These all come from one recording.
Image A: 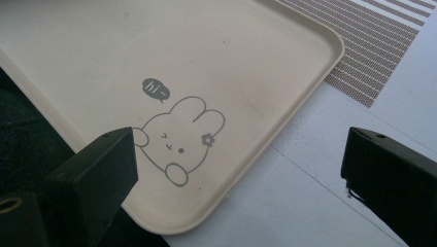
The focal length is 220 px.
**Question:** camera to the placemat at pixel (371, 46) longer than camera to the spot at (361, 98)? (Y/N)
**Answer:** Y

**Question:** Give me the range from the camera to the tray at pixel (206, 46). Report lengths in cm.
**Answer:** That's 24.3 cm.

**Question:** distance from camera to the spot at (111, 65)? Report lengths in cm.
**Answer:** The depth is 22.6 cm.

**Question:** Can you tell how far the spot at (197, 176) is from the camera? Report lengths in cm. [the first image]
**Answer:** That's 17.4 cm.

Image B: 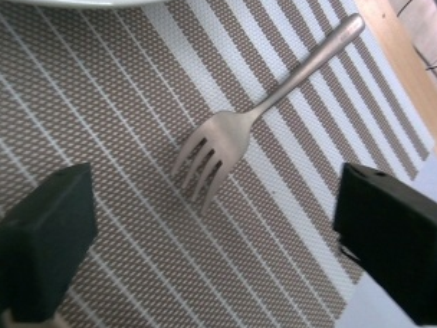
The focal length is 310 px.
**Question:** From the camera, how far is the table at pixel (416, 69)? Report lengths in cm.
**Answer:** Roughly 29.2 cm from the viewpoint.

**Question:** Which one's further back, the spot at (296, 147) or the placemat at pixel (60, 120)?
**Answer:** My answer is the spot at (296, 147).

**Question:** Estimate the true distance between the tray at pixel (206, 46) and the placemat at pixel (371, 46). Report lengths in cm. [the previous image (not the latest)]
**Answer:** About 19.0 cm apart.

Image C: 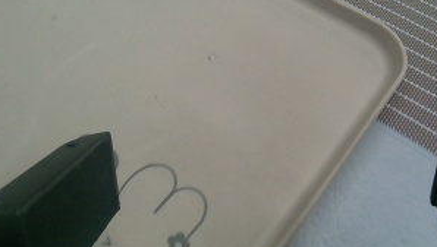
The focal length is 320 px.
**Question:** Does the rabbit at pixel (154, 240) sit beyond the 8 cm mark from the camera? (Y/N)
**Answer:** Y

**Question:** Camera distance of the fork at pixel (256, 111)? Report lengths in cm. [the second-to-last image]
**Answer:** About 14.7 cm from the camera.

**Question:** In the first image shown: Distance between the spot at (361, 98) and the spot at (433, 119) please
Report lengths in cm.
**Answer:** About 6.7 cm, straight-line.

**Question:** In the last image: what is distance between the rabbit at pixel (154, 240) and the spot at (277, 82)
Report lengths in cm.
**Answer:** I get 11.8 cm.

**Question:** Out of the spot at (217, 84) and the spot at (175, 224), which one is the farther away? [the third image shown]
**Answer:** My answer is the spot at (217, 84).

